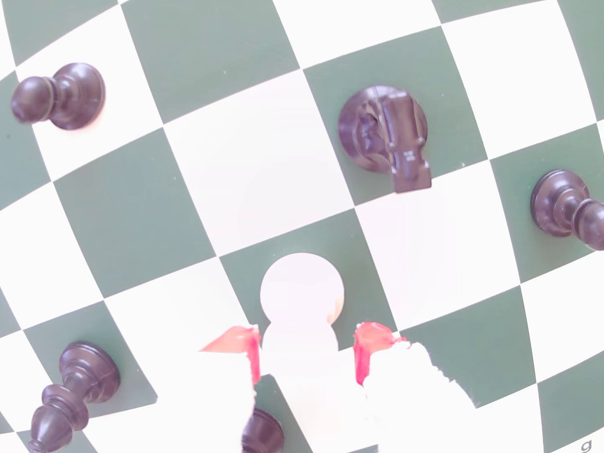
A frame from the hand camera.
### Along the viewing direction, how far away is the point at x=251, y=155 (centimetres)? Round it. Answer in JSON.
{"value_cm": 12}

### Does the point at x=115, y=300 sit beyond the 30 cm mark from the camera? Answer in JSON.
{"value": false}

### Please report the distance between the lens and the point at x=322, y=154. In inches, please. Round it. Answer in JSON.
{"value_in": 5}

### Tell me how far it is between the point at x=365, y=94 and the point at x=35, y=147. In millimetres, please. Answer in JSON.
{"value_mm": 88}

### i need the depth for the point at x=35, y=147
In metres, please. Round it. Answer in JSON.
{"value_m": 0.12}

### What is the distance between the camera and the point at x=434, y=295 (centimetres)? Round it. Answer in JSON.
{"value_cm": 13}

